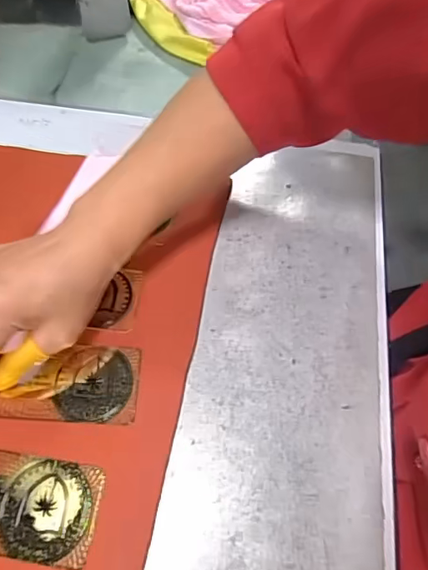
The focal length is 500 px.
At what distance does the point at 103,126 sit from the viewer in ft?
1.488

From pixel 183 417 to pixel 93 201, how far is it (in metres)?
0.145

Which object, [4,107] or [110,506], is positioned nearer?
[110,506]

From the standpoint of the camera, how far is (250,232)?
15.42 inches

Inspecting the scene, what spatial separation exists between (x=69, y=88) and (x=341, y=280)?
320 millimetres

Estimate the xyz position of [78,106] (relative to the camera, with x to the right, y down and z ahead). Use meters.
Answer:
(-0.134, -0.178, 0.465)

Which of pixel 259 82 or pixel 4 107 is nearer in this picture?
pixel 259 82

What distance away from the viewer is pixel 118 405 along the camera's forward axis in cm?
31.0

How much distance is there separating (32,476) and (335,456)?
173 millimetres

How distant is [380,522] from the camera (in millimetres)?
293

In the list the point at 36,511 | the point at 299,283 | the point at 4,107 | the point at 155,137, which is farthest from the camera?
the point at 4,107

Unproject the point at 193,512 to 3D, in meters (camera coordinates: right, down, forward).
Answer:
(-0.013, 0.121, 0.292)

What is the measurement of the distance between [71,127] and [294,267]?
246 mm

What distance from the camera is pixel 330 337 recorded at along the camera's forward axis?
13.74 inches

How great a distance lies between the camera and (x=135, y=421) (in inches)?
12.08

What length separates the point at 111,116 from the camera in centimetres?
46.2

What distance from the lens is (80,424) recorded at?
11.95 inches

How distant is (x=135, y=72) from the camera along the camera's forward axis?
0.502m

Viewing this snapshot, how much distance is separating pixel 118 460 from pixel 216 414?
0.064m

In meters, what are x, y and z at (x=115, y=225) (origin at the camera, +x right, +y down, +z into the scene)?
(-0.062, -0.038, 0.302)

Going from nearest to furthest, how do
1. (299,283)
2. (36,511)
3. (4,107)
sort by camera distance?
(36,511) → (299,283) → (4,107)

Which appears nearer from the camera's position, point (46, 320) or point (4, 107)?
point (46, 320)

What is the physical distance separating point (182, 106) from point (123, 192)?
2.75 inches
